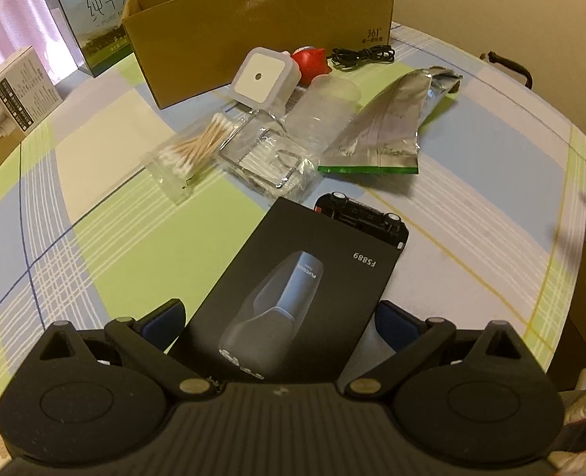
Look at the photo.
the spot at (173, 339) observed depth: 0.125 m
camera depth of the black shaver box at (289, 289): 0.144 m
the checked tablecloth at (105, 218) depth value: 0.231 m
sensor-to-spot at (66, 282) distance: 0.201 m
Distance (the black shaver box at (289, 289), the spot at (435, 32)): 1.033 m
